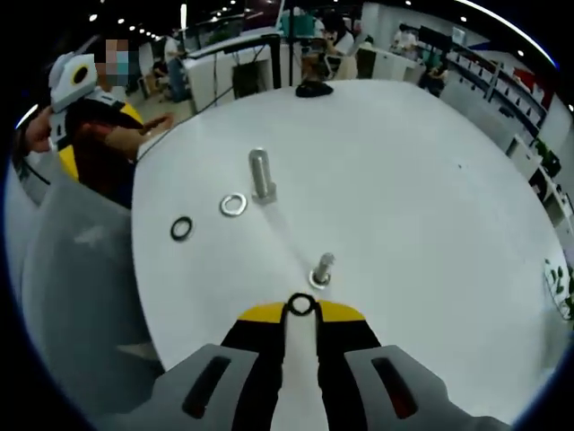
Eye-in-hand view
Question: How far back from the lens is the point at column 219, row 65? No need to be exact. Say it as you would aloud.
Answer: one thousand three hundred forty-nine millimetres

Question: Looking at this photo, what's the depth of the point at column 208, row 153? No need to be exact. Say it as you would aloud.
Answer: two hundred ninety-five millimetres

Question: How far into the scene is the point at column 409, row 180, counting from the camera? No need to be exact. Say it as you would aloud.
Answer: two hundred fifty-six millimetres

Question: How far from the camera would you say the point at column 341, row 311 is? No need to be exact. Say it as you would aloud.
Answer: ninety millimetres

Question: If you measured from the camera, would the point at column 246, row 172 or the point at column 311, row 329 be closer?
Answer: the point at column 311, row 329

